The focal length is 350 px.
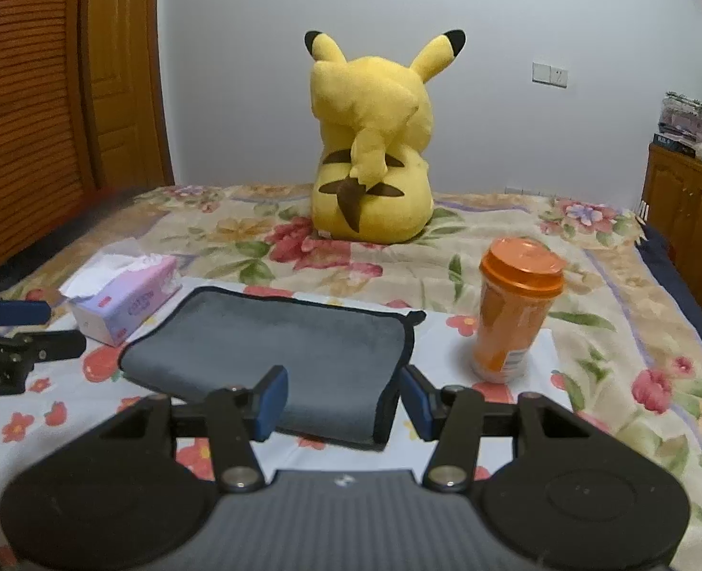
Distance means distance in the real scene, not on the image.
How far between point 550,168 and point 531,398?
1704 mm

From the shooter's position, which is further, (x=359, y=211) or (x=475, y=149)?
(x=475, y=149)

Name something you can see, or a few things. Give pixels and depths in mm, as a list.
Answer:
- towel (297, 349): 376 mm

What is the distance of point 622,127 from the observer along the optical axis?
1.184 meters

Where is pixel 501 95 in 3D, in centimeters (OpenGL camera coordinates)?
(67.3, 84.7, -130.8)

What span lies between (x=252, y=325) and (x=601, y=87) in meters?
1.753

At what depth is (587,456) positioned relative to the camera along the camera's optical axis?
0.175 feet

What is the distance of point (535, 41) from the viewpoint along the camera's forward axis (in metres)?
1.124

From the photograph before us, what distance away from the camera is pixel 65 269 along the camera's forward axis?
1.824 feet

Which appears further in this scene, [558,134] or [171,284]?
[558,134]

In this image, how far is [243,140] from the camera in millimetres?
1688

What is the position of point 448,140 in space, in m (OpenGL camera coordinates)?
(0.446, 0.667, -1.481)

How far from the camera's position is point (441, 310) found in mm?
482

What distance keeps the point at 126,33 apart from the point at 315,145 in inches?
48.77

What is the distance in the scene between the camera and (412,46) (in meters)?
1.286

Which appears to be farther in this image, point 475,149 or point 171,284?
point 475,149

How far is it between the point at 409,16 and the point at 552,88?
0.713 metres

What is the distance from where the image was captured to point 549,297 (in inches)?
10.63
